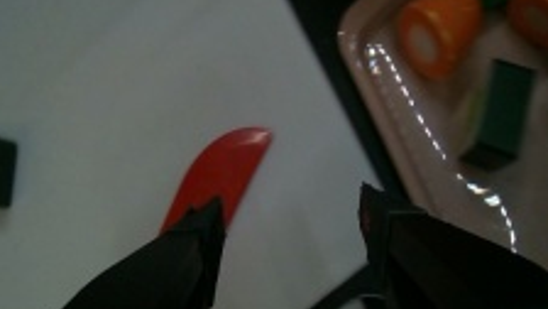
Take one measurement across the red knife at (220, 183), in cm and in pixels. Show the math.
Real size ≈ 4.0 cm
Edge pixels: (188, 167), (243, 194)
Size in the image = sqrt((243 - 188)^2 + (194 - 167)^2) = 61 px
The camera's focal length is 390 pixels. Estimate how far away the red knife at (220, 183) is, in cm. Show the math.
Depth = focal length * real size / size in the image = 390 * 4.0 / 61 = 25.6 cm
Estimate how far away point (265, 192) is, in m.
0.243
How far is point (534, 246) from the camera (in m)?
0.214
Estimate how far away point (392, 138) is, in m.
0.227
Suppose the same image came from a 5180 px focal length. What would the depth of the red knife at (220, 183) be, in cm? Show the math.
Depth = focal length * real size / size in the image = 5180 * 4.0 / 61 = 339.7 cm
